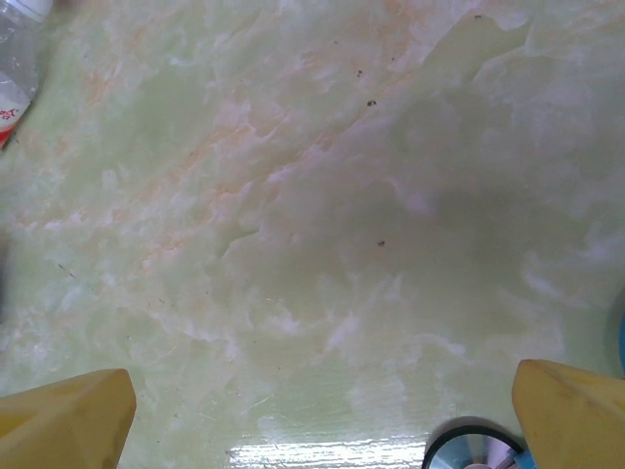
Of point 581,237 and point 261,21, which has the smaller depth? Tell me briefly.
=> Comparing point 581,237 and point 261,21, the smaller distance from the camera belongs to point 581,237.
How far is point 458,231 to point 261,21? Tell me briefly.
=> The distance from point 458,231 to point 261,21 is 6.5 inches.
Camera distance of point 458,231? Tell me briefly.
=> The range from the camera to point 458,231 is 6.8 inches.
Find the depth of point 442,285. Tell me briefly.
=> The z-distance from the camera to point 442,285 is 6.8 inches.
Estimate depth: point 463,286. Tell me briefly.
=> The distance between the lens and point 463,286 is 6.7 inches.
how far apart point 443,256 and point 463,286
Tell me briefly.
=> The distance from point 443,256 to point 463,286 is 0.6 inches.
